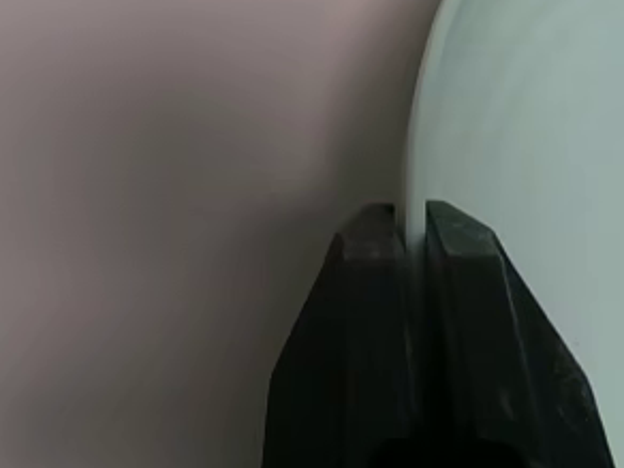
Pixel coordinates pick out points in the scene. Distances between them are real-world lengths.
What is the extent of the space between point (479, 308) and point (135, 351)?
0.233 feet

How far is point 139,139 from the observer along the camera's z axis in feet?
0.487

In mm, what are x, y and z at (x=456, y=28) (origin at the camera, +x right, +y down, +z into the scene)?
(23, -32, 130)

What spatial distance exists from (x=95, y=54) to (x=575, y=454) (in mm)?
110

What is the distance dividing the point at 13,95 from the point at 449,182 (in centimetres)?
7.8

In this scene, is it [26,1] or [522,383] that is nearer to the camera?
[522,383]

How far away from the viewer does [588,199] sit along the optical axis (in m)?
0.137

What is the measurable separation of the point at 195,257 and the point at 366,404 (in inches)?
2.82

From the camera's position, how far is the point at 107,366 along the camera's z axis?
0.142 metres

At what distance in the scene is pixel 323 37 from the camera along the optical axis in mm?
155

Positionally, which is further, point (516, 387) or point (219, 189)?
point (219, 189)

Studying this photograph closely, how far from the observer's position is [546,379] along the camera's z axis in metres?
0.084

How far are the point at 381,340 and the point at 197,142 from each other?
7.3cm

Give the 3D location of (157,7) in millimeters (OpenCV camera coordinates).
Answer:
(-29, -42, 153)

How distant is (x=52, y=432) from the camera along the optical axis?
0.457 ft

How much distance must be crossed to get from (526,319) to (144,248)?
75 mm

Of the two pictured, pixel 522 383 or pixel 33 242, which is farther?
pixel 33 242

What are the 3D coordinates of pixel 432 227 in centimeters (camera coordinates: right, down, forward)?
(1.6, -0.1, 11.0)

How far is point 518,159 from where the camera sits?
0.445 ft

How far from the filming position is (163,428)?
0.464 ft

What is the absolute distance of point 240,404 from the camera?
143mm
